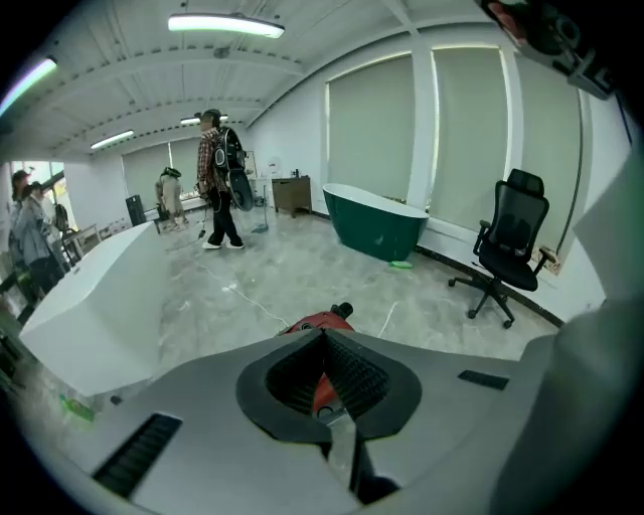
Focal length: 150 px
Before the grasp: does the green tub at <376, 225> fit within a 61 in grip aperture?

yes

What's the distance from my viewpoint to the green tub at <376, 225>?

~1407 mm

